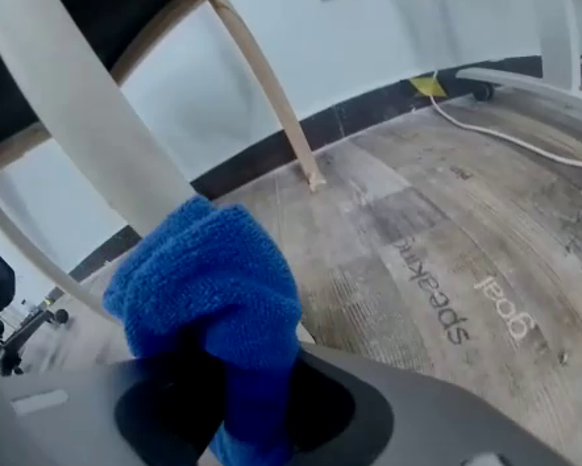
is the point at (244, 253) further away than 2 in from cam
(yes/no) Yes.
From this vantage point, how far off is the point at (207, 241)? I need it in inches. 2.7 in.
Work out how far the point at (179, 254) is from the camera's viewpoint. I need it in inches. 2.5 in.
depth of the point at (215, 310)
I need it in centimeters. 6.6 cm.
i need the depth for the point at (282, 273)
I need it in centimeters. 8.0 cm.
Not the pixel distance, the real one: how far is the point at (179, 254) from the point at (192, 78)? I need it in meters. 0.512 m.
